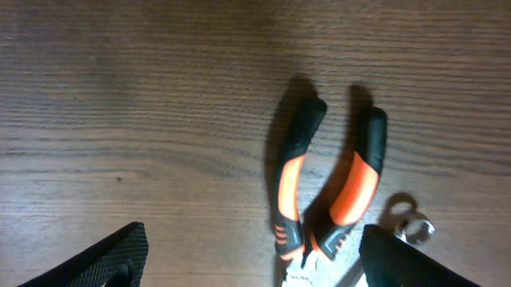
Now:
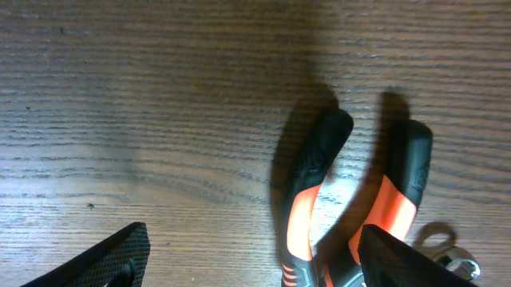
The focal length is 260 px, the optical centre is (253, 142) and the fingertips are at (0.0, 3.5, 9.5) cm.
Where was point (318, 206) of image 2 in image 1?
[304, 179]
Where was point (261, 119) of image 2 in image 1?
[257, 106]
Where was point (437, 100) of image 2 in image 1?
[393, 92]
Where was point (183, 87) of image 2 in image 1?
[197, 81]
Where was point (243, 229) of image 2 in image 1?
[243, 200]
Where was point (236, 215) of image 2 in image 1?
[237, 187]
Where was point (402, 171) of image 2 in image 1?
[366, 146]
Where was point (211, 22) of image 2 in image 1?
[219, 33]
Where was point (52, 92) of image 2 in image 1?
[94, 85]
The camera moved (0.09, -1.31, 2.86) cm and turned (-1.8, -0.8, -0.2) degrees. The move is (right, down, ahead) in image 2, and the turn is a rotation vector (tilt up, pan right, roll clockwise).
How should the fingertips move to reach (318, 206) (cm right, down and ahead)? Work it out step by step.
Same point in image 1: (304, 179)
Lens distortion: small
Without the rotation = (304, 179) rotated by (1.8, 0.8, 0.2) degrees = (307, 171)
Shift in y = 171 - 206 = -35 px
Pixels from centre = 171 - 142 = 29 px
Depth = (focal length * move down - pixels from centre * move ahead) / shift = (260 * (-1.31) - 29 * 2.86) / (-35) = (-340.6 - 82.94) / (-35) = -423.54 / (-35) = 12.1 cm
Right of the camera = (x - centre x) * depth / focal length = (318 - 253) * 12.1 / 260 = 3.0 cm
Down from the camera = (y - centre y) * depth / focal length = (206 - 142) * 12.1 / 260 = 3.0 cm
Offset = (right, down, depth) - fingertips = (3.0, 3.0, 12.1) - (0.0, 3.5, 9.5) = (3.0, -0.5, 2.6) cm
Between the fingers? no
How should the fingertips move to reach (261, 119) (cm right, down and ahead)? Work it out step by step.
Same point in image 1: (257, 106)
Lens distortion: small
Without the rotation = (257, 106) rotated by (1.8, 0.8, 0.2) degrees = (261, 98)
Shift in y = 98 - 119 = -21 px
Pixels from centre = 98 - 142 = -44 px
Depth = (focal length * move down - pixels from centre * move ahead) / shift = (260 * (-1.31) - (-44) * 2.86) / (-21) = (-340.6 - (-125.84)) / (-21) = -214.76 / (-21) = 10.2 cm
Right of the camera = (x - centre x) * depth / focal length = (261 - 253) * 10.2 / 260 = 0.3 cm
Down from the camera = (y - centre y) * depth / focal length = (119 - 142) * 10.2 / 260 = -0.9 cm
Offset = (right, down, depth) - fingertips = (0.3, -0.9, 10.2) - (0.0, 3.5, 9.5) = (0.3, -4.4, 0.7) cm
Between the fingers? no
